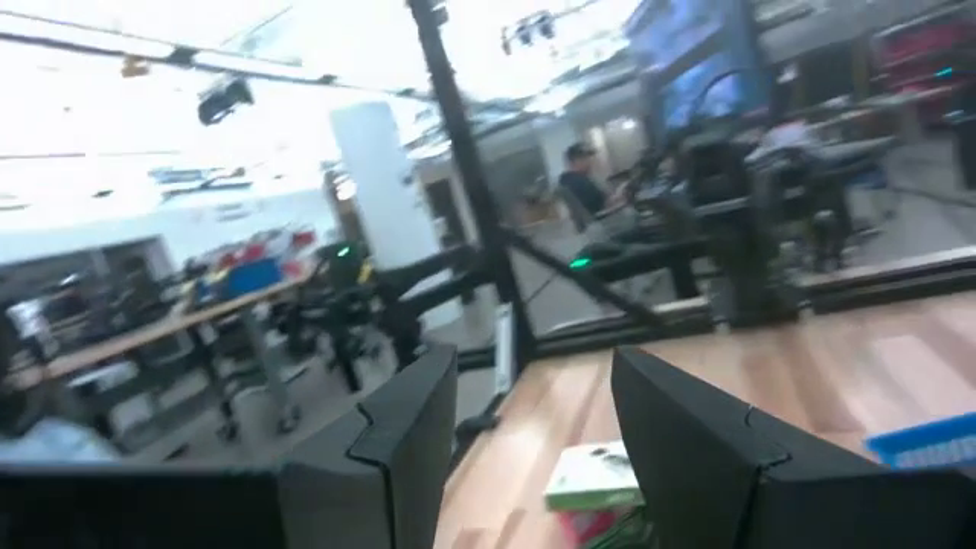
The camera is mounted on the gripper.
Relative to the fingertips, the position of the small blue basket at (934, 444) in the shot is lower.
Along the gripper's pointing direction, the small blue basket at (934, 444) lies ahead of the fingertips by 16.5cm.
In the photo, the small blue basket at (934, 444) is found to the right of the gripper.
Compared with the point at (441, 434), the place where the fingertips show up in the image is higher.
